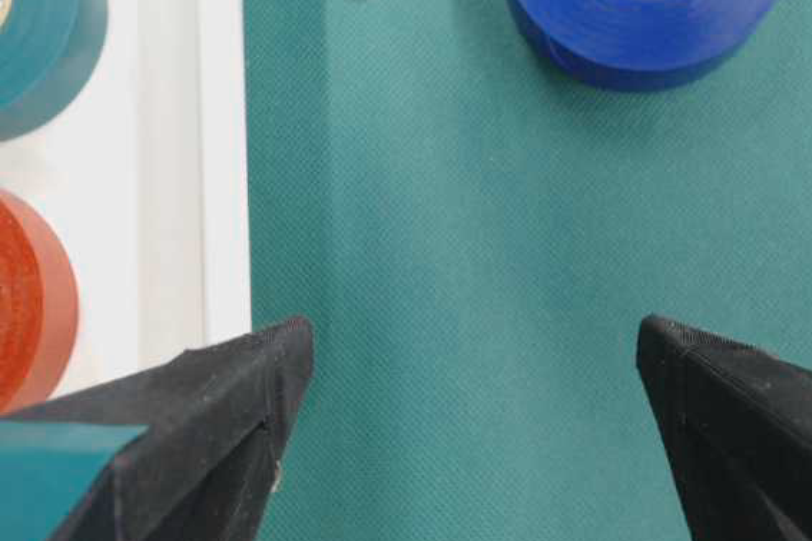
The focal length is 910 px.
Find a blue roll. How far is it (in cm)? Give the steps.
Location: (632, 37)
Edge pixels: (520, 28), (754, 28)
Size in pixels = 754 - 520 = 234 px
True size ≈ 5.8 cm
Depth = focal length × true size / size in pixels = 910 × 5.8 / 234 = 22.6 cm
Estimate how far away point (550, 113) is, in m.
0.241
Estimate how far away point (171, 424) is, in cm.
11.1
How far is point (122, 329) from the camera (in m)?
0.237
